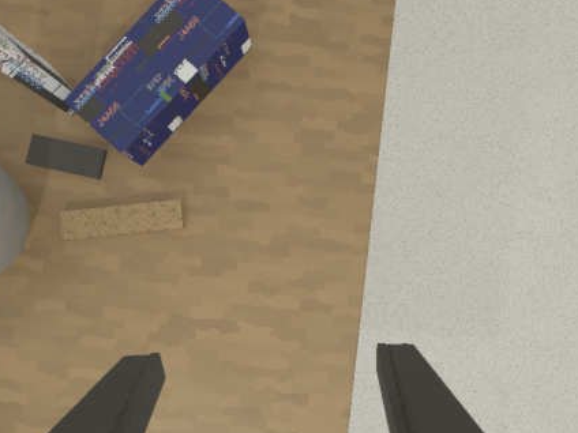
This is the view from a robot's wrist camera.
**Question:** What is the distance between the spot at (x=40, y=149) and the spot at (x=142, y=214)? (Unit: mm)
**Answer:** 109 millimetres.

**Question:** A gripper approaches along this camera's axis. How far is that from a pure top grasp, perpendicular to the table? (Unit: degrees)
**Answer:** 7 deg.

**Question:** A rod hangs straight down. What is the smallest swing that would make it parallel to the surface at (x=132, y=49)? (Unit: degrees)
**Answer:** 90 deg.

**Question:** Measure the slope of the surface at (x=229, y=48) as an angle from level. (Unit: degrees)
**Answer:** 89 deg.

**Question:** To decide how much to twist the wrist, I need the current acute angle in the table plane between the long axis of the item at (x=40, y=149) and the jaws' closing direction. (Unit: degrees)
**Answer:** 15 deg.

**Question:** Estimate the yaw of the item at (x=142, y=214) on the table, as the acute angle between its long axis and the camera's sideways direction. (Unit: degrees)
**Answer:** 6 deg.

